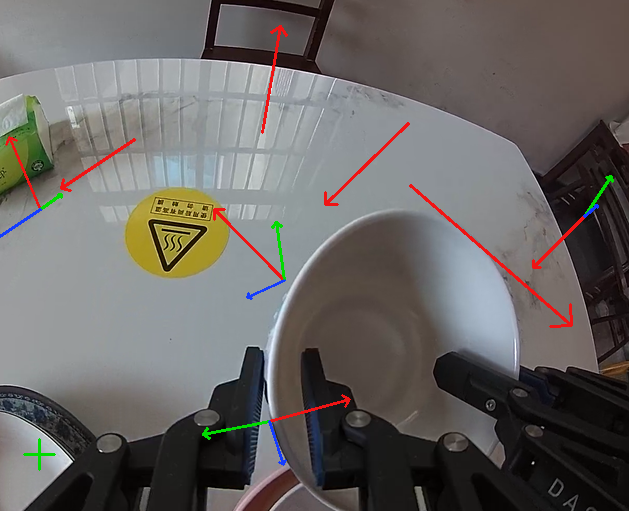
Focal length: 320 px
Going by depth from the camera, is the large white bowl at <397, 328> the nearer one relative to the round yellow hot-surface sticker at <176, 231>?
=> Yes.
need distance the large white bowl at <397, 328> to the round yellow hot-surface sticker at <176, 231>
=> 0.214 m.
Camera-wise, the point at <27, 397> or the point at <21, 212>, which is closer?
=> The point at <27, 397>.
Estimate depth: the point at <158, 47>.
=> 0.797 m.
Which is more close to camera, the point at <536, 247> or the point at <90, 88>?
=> The point at <90, 88>.
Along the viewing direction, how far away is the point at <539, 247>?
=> 0.466 m.
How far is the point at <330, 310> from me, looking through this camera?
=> 0.145 m.
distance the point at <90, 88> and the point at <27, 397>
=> 0.415 m.
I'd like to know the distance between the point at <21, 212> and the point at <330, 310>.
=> 0.329 m.
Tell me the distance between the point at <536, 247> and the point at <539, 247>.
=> 0.013 m.
